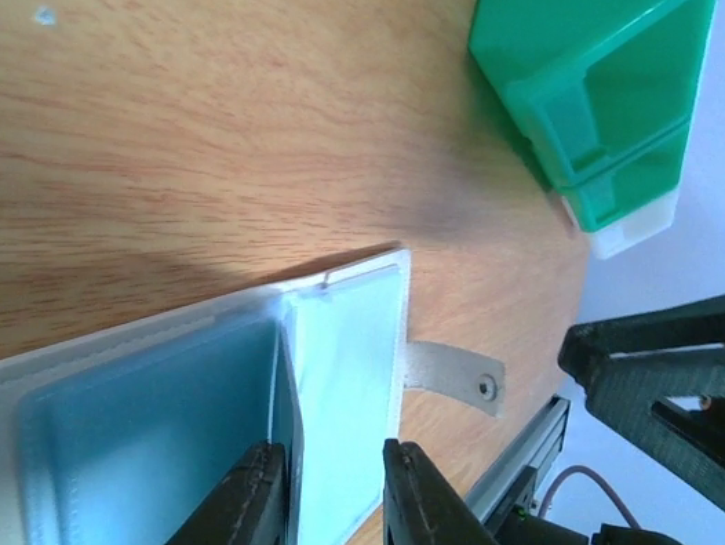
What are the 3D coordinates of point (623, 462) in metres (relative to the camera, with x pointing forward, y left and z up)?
(0.689, -0.328, -0.239)

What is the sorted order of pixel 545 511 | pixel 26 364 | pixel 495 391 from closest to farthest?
pixel 26 364 < pixel 495 391 < pixel 545 511

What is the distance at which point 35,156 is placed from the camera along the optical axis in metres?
0.08

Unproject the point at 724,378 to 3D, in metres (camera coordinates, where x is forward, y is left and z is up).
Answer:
(0.139, -0.091, -0.027)

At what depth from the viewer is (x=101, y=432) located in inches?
3.79

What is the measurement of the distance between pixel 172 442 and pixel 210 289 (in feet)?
0.11

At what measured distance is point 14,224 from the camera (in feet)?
0.27

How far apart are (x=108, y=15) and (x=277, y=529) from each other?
0.09 metres

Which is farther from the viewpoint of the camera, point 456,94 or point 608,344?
point 456,94

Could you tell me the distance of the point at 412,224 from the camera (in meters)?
0.21

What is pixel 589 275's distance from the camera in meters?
0.67

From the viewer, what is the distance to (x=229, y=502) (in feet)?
0.23

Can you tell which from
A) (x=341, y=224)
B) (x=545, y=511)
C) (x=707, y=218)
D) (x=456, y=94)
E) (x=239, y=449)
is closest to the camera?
(x=239, y=449)

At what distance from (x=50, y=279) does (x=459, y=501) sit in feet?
0.24

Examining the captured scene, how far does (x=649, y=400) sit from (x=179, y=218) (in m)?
0.13

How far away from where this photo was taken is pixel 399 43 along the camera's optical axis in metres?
0.18

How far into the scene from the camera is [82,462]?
0.09 meters

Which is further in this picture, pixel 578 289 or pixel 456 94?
pixel 578 289

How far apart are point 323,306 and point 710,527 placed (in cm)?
70.6

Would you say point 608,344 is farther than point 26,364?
Yes

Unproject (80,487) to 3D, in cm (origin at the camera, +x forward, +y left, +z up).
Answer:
(9.4, 5.1, -3.9)

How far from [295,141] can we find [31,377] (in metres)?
0.08

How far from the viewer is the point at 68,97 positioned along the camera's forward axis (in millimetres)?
87
